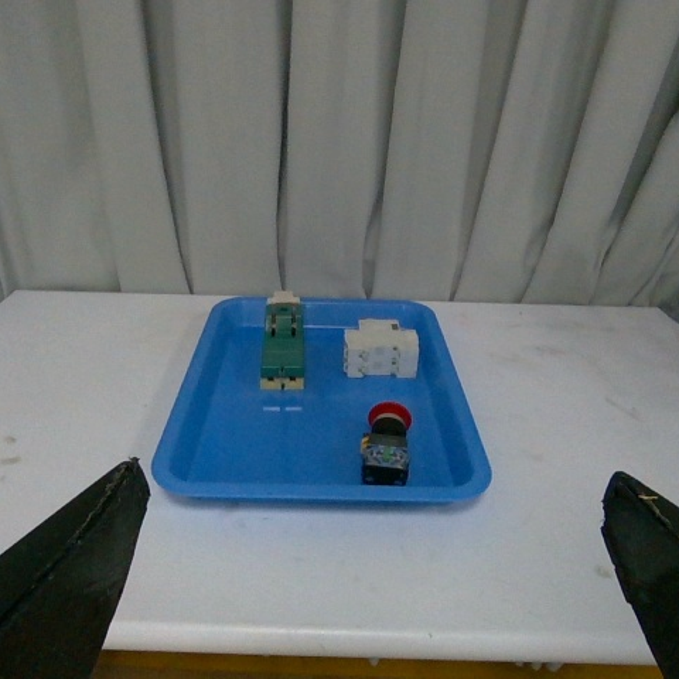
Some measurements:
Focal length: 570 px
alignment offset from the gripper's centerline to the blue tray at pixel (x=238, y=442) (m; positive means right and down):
(-0.077, 0.257)
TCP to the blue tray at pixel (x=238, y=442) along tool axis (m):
0.319
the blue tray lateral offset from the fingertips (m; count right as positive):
-0.077
